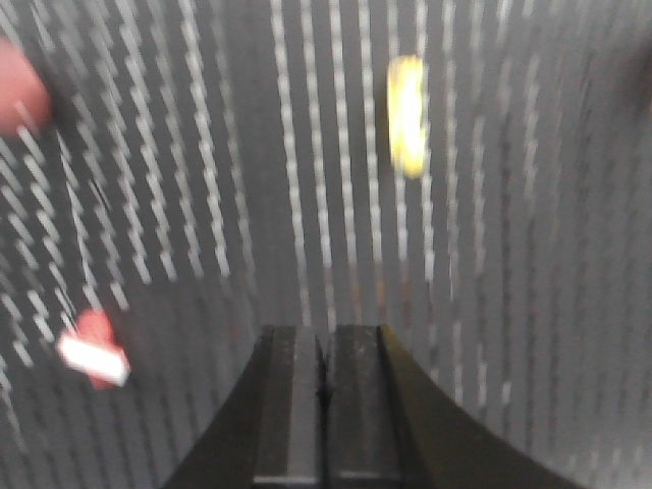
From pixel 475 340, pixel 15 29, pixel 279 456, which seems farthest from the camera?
pixel 475 340

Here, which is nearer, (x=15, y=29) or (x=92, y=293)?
(x=15, y=29)

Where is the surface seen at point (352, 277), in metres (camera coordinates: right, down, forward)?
(0.016, 0.031, 0.309)

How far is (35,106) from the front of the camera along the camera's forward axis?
26.6 centimetres

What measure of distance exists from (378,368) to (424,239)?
215 mm

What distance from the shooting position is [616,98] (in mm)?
291

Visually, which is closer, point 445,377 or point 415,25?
point 415,25

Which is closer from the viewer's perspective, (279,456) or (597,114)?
(279,456)

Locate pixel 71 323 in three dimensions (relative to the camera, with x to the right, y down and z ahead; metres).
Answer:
(-0.154, 0.058, 0.306)

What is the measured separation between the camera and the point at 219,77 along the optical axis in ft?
0.902

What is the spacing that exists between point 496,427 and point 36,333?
0.301 m

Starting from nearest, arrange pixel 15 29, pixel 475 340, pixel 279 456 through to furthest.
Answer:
pixel 279 456, pixel 15 29, pixel 475 340

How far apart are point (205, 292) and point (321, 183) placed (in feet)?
0.319

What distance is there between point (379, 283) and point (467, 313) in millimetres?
60

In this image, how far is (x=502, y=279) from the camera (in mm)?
317

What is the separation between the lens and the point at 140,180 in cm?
28.7

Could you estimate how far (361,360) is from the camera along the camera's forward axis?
99 millimetres

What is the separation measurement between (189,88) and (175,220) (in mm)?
76

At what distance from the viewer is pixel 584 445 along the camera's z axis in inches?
13.83

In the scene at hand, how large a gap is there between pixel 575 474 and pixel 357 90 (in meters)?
0.307

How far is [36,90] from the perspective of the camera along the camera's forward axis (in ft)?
0.858

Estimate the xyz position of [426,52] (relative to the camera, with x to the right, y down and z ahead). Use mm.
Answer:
(55, -96, 278)

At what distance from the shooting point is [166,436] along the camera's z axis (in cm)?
33.2
